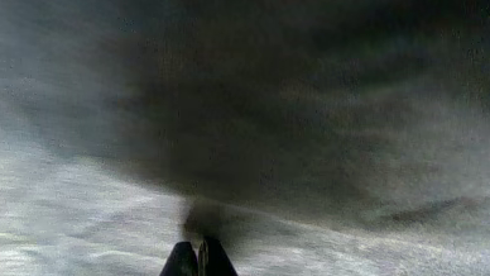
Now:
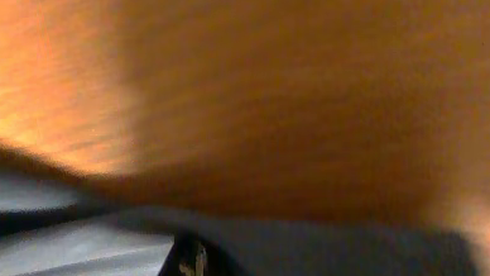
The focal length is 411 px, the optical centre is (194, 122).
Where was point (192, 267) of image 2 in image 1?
on the gripper
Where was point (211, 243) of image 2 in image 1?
on the gripper
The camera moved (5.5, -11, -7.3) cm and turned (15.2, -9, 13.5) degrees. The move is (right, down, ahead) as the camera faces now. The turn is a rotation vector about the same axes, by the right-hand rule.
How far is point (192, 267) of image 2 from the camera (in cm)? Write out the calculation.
Match in image 1: it moves with the camera, so can't triangulate
Depth by eye ≈ 7.8 cm
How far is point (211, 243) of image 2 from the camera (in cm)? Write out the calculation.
Match in image 1: it moves with the camera, so can't triangulate
Depth by eye ≈ 9.0 cm
